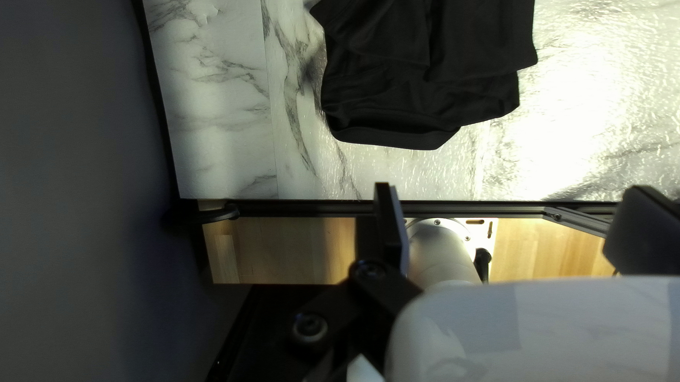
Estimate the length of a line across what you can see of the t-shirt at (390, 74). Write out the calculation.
True span ≈ 24.8 cm
Opposite edges: (323, 74), (516, 74)
Span in pixels = 516 - 323 = 193 px
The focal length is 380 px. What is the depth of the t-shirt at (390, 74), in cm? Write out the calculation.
Depth = focal length · true span / span in pixels = 380 · 24.8 / 193 = 48.8 cm
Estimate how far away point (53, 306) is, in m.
0.396
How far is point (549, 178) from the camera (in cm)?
55.8
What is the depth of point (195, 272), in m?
0.704
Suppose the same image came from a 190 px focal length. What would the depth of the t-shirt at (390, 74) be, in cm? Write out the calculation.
Depth = focal length · true span / span in pixels = 190 · 24.8 / 193 = 24.4 cm
